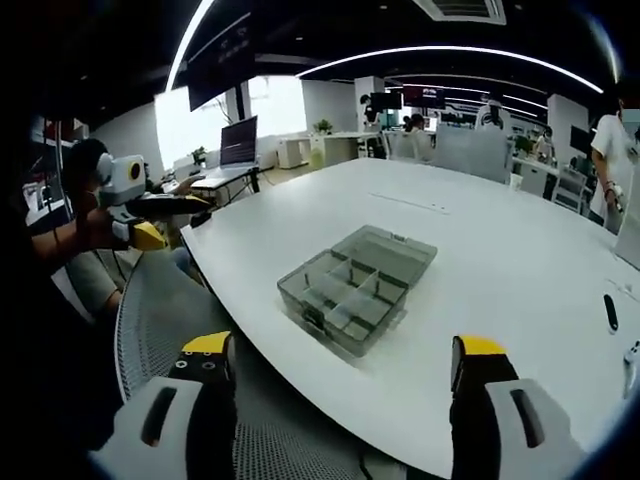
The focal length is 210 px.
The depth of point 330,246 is 47.8 cm.
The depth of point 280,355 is 25.7 cm.
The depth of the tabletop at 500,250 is 39.4 cm.
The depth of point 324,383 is 21.8 cm.
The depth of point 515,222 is 49.7 cm.
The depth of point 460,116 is 368.3 cm.
